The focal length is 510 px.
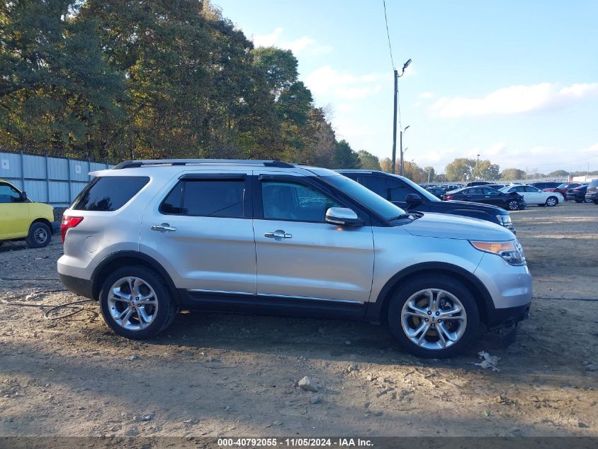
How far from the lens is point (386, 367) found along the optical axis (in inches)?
186

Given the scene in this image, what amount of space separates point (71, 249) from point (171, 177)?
1402 mm

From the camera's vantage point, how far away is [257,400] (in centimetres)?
409

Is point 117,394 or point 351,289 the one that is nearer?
point 117,394

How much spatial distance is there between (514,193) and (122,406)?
31444 mm

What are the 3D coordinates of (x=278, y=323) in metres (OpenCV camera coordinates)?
(-0.25, 1.19, 6.11)

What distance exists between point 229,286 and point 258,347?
0.72 metres

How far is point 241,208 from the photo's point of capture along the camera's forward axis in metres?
5.33

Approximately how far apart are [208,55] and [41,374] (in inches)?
1079

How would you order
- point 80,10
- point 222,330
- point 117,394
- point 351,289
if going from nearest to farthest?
point 117,394
point 351,289
point 222,330
point 80,10

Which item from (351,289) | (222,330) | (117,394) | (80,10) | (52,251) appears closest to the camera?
(117,394)

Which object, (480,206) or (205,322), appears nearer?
(205,322)

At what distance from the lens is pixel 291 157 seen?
5775 centimetres

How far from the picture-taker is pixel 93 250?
18.2 ft

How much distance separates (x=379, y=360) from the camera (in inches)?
193

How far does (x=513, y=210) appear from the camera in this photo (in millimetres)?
31447

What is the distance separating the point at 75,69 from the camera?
19635 millimetres

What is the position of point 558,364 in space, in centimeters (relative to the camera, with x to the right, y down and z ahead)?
(243, 132, 478)

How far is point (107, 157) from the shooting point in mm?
29820

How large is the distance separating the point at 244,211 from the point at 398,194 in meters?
5.64

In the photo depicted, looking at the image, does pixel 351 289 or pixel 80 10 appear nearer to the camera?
pixel 351 289

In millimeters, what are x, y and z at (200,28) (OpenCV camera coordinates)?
(-5669, -11298, 29418)

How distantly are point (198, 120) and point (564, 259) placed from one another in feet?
77.7
